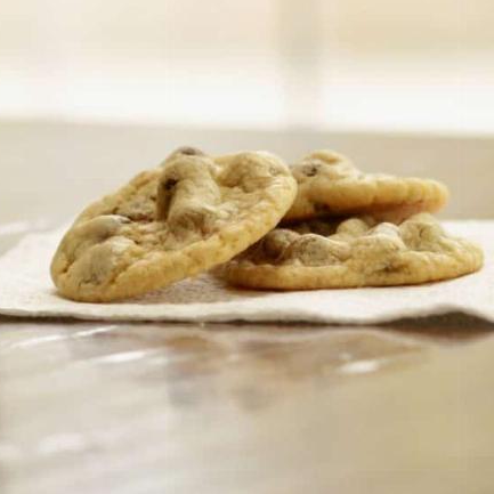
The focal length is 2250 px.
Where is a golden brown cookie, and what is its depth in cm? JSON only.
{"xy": [355, 254], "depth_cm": 61.9}
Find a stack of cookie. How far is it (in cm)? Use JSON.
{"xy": [259, 227], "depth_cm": 60.1}
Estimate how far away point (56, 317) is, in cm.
60.9
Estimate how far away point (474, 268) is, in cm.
63.2
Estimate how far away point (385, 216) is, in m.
0.655
